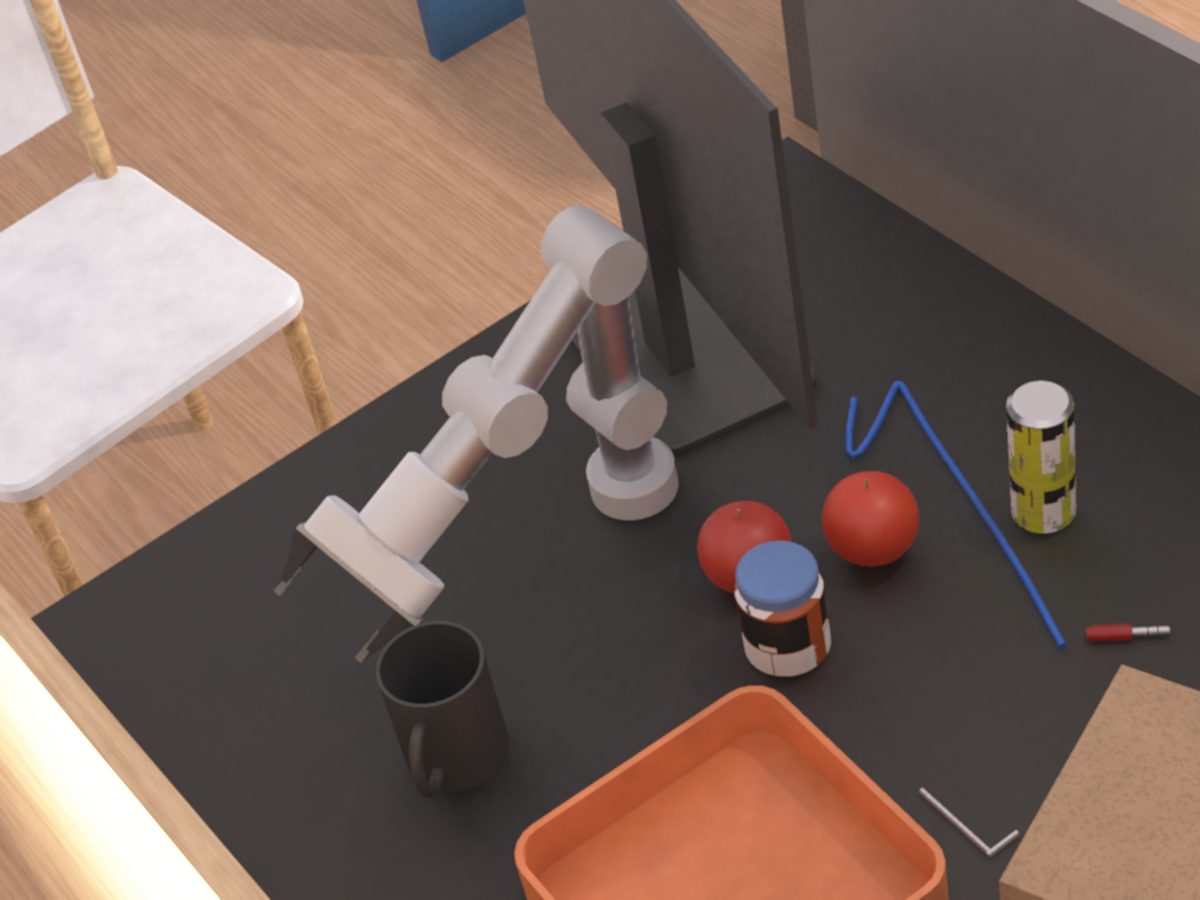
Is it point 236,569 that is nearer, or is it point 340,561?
point 340,561

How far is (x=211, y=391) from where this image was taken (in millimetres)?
3432

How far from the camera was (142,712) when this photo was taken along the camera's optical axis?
2009 mm

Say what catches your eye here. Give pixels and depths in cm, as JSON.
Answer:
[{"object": "hex key", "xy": [966, 830], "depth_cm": 179.5}, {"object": "jar", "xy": [782, 608], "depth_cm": 186.7}]

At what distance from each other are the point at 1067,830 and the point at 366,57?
8.200ft

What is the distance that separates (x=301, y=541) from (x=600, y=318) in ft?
0.984

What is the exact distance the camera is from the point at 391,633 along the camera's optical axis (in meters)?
1.916

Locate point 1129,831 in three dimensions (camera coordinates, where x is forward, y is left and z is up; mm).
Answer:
(1736, -385, -277)

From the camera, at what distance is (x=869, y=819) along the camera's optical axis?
1810mm

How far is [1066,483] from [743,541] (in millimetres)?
269

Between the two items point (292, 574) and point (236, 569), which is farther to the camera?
point (236, 569)

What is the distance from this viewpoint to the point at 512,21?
3954mm

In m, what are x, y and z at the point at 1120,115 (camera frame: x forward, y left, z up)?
(2.030, -0.442, 0.284)

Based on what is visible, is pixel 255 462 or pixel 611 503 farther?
pixel 255 462

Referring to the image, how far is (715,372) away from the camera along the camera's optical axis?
7.133 ft

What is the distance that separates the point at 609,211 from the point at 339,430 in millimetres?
1428

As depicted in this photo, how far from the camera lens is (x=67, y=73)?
2934mm

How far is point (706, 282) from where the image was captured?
204.0 cm
